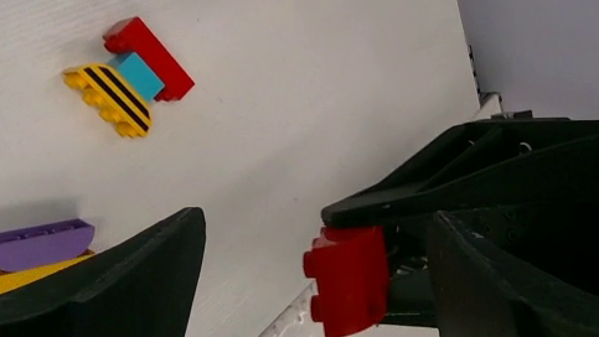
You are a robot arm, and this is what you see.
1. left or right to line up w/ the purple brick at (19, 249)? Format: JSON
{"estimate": "left"}
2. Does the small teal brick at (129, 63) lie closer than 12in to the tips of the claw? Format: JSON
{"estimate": true}
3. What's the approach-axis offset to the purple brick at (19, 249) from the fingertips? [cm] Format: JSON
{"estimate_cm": 6.2}
